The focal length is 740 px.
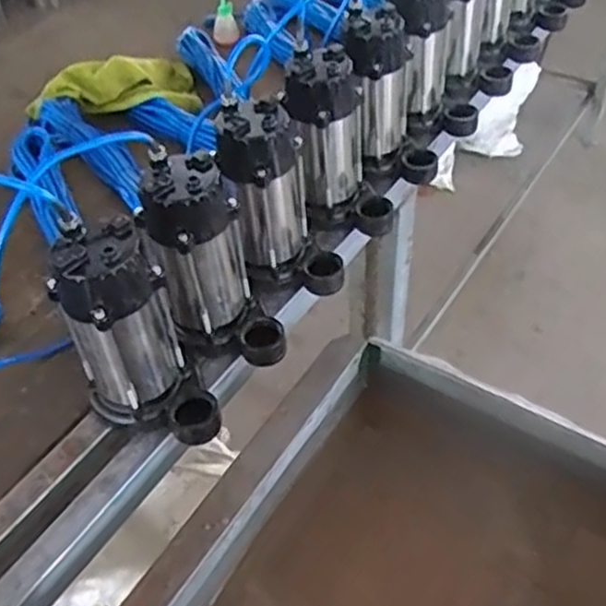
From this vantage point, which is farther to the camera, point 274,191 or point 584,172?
point 584,172

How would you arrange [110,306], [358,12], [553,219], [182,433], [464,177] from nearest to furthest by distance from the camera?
[110,306] → [182,433] → [358,12] → [553,219] → [464,177]

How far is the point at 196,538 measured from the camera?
2.454 feet

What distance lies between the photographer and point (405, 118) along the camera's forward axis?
3.802 feet

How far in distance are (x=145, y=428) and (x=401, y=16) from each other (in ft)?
2.171

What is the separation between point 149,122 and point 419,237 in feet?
3.251

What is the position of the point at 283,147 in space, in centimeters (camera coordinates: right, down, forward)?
(-2.3, -18.2, 86.0)

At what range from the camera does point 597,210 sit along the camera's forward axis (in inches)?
91.23

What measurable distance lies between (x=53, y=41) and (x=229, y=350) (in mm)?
1018

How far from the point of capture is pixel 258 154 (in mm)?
860

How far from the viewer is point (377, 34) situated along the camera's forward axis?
1004 mm

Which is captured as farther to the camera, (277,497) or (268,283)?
(268,283)

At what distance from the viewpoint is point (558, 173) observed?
244.0cm

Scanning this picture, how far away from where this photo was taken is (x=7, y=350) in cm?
92.5

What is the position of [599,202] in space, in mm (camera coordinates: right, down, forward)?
(951, -323, 2354)

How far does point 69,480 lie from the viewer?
0.815 metres

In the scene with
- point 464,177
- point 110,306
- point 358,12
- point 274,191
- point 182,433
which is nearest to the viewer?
point 110,306

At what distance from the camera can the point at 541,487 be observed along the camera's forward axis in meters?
0.984

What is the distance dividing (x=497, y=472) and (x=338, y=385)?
0.960 ft

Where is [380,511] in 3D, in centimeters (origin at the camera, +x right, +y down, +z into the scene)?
(10.3, 27.7, 97.9)

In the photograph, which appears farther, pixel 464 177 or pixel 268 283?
pixel 464 177

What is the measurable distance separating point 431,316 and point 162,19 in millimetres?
963

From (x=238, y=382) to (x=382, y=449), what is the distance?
9.49 inches
